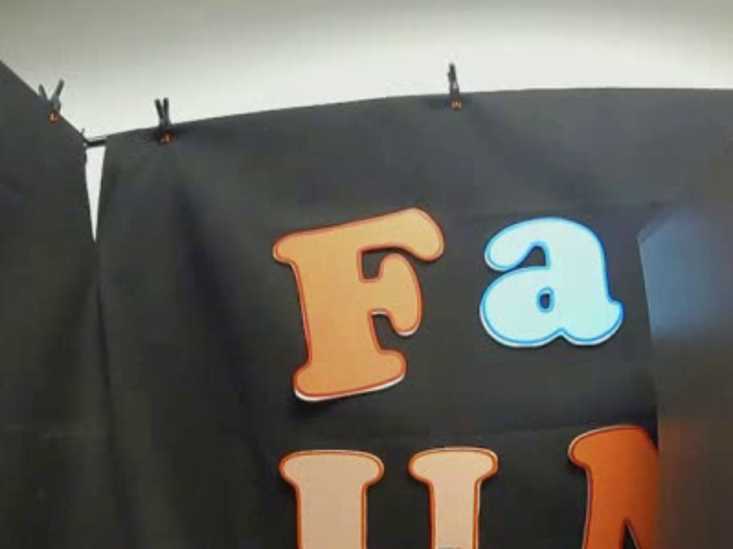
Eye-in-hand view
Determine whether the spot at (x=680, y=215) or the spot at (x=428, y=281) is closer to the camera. The spot at (x=680, y=215).
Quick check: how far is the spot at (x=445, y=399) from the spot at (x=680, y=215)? 47.4 cm.
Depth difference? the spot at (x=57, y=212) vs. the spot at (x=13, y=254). 16.4 cm.
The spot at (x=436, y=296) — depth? 96.2 cm.
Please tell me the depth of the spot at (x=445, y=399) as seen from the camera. 89.7 cm.
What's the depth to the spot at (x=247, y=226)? 103.8 cm.
